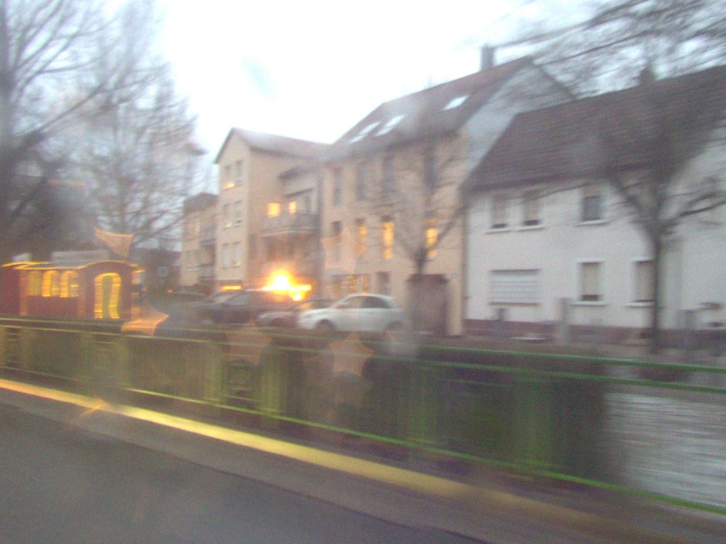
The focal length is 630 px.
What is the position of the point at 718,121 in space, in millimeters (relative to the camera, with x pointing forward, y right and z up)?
(6171, 3540, 1455)

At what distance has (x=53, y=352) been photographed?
32.4 feet

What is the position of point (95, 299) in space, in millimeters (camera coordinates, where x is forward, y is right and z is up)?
(17151, -7234, -714)

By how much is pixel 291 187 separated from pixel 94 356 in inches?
1317

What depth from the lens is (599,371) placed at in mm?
4201

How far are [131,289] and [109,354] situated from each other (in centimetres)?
981

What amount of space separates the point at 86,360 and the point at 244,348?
3462mm

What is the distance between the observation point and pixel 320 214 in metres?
35.2

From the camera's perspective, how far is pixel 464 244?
27589mm

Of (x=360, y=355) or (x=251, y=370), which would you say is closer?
(x=360, y=355)

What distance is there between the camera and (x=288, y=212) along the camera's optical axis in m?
42.5

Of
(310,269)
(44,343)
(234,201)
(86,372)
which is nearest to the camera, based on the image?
(86,372)

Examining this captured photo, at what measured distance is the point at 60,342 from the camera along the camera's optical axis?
9665mm

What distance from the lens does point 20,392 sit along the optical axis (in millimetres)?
9542

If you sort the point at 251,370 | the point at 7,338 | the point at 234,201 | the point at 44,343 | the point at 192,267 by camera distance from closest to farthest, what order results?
the point at 251,370 < the point at 44,343 < the point at 7,338 < the point at 234,201 < the point at 192,267

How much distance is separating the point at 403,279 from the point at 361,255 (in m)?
3.86

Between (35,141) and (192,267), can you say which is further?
(192,267)

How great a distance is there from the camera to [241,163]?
43.0 metres

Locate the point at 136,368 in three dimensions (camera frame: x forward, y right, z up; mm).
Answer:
(8351, -2989, -1241)

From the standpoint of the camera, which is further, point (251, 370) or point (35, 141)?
point (35, 141)

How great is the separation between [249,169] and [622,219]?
2601 cm

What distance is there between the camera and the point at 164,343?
799 cm

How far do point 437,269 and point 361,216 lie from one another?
611 cm
